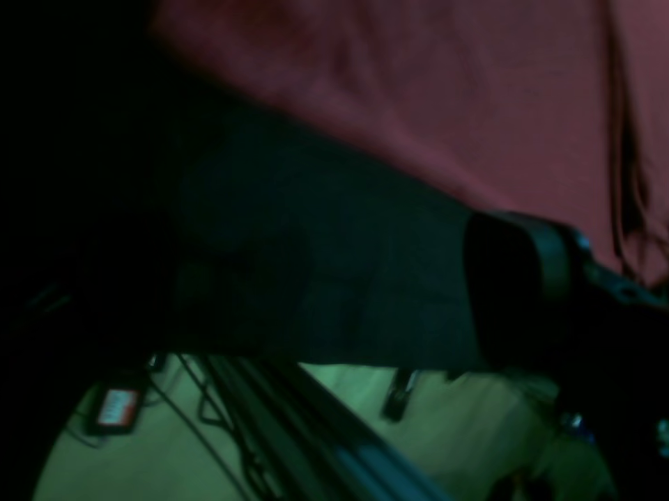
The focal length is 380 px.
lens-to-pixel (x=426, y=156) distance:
19.4cm.
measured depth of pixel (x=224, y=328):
15.4cm.
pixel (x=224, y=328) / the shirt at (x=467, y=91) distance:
17.2cm.
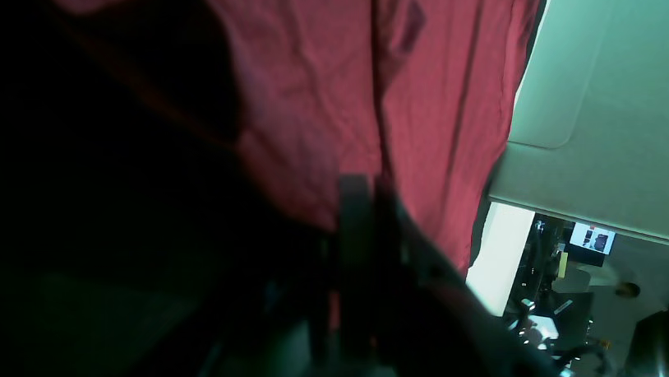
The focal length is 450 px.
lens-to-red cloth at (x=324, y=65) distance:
25.2cm.
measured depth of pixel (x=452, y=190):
55.3cm.
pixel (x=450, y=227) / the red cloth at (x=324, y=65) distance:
38.3cm.
